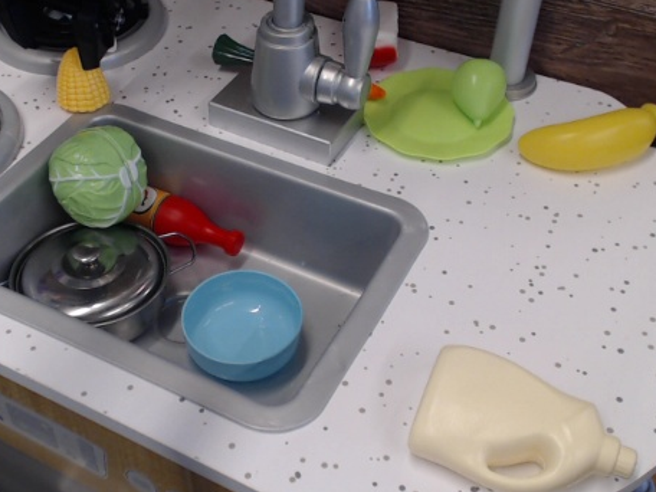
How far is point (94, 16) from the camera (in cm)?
52.8
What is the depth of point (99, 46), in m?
0.549
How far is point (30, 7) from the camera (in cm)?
58.2
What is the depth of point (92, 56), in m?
0.559
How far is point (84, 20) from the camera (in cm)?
53.0
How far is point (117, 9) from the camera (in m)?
0.535
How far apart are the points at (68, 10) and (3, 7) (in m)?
0.044
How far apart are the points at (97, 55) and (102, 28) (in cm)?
2.1
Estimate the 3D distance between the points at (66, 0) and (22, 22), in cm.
5.6
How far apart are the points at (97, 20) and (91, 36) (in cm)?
1.3
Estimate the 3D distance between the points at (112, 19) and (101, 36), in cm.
1.5
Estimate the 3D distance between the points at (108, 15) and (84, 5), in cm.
1.8
